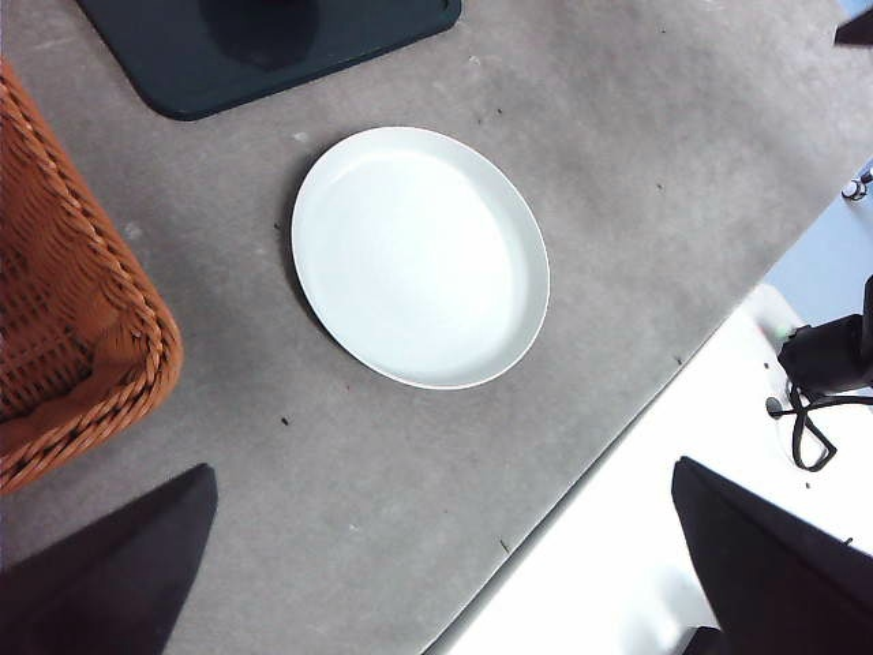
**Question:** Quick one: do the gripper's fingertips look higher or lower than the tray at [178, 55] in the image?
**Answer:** The gripper's fingertips are lower in the image.

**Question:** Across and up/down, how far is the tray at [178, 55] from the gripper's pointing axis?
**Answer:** The in-plane displacement from the gripper axis to the tray at [178, 55] amounts to 167 millimeters to the left and 94 millimeters up.

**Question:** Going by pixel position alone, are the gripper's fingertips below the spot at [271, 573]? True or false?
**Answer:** False.

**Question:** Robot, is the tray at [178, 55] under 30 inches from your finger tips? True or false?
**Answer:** True.

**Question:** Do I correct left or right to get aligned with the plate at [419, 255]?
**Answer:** Should be left.

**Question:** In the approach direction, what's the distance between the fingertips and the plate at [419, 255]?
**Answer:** 309 millimeters from the fingertips.

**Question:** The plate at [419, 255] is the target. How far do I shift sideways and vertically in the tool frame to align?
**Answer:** The gripper should go 20 millimeters to the left and 31 millimeters down.

